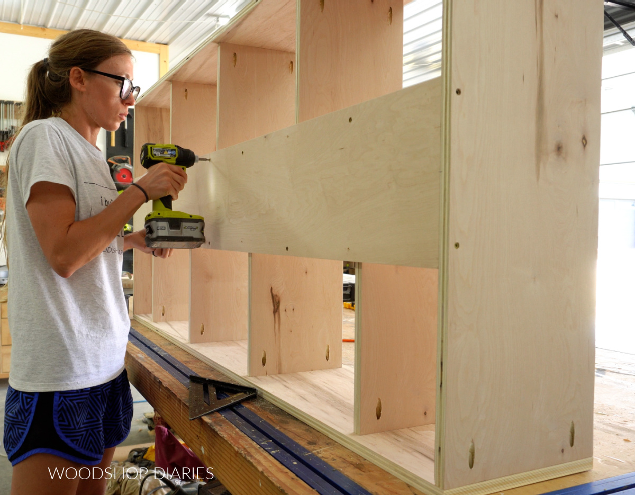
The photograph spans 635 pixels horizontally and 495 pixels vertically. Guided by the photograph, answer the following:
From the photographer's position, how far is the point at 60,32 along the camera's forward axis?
5285 millimetres

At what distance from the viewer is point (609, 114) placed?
6.08 m

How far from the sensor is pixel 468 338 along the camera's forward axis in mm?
869

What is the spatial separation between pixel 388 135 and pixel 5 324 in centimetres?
394

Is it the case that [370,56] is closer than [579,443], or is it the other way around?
[579,443]

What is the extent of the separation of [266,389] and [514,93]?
100cm

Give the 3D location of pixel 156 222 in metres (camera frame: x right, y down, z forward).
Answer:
(-0.46, -0.07, 1.49)

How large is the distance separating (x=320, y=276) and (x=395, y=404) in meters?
0.59

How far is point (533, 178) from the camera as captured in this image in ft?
3.04

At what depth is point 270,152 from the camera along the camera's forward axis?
1.44m

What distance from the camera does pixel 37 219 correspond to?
3.43 feet

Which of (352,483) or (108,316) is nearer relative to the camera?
(352,483)

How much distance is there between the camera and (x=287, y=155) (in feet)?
4.43

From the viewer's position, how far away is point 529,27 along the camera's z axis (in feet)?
3.02

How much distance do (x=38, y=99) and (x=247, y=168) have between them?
22.2 inches

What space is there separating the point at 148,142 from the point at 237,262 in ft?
3.77

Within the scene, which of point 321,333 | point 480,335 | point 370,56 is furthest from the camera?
point 321,333

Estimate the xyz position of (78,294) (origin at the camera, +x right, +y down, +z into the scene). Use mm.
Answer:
(-529, 104, 1155)

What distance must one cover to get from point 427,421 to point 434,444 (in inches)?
6.6

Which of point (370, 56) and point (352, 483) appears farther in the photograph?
point (370, 56)

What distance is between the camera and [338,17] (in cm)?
135

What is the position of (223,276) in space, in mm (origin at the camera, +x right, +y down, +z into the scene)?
(-388, 117, 2146)

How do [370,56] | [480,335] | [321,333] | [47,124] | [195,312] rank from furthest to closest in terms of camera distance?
[195,312], [321,333], [370,56], [47,124], [480,335]
